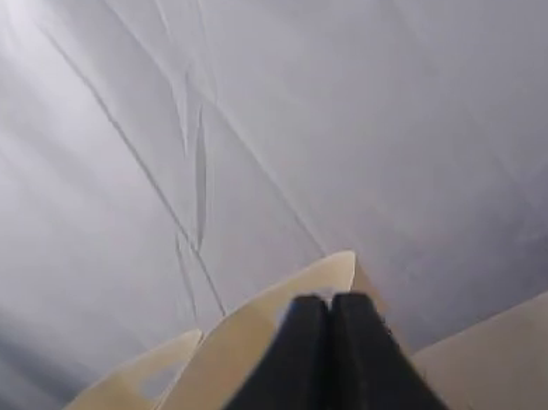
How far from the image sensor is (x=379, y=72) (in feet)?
2.514

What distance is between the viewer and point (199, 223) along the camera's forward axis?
2.937 ft

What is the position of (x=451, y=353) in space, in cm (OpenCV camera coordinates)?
(17.6, 14.6, 68.2)

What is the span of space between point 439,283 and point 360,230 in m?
0.116

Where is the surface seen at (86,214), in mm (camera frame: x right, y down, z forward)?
(-244, 12, 933)

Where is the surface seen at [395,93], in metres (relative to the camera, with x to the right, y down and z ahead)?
(0.138, -0.127, 0.770)

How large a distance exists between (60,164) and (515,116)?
22.34 inches

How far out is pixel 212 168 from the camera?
86.2 centimetres

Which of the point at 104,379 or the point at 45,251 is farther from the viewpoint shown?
the point at 45,251

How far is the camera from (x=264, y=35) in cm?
78.4

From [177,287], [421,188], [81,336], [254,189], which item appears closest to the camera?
[421,188]

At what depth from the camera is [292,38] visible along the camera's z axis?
0.777 metres

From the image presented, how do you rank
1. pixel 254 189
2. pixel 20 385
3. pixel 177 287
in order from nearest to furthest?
1. pixel 254 189
2. pixel 177 287
3. pixel 20 385

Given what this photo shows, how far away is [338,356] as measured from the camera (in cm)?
9.6

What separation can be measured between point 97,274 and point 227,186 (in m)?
0.235

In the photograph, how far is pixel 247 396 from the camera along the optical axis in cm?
8.5

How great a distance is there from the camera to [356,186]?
82.3 centimetres

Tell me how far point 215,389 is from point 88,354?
426 millimetres

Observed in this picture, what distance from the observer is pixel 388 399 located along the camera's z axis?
83mm

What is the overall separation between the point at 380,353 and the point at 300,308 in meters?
0.019

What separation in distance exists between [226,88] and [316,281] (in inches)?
10.49

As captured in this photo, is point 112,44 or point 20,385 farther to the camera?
point 20,385

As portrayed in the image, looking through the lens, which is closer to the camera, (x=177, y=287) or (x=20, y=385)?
(x=177, y=287)
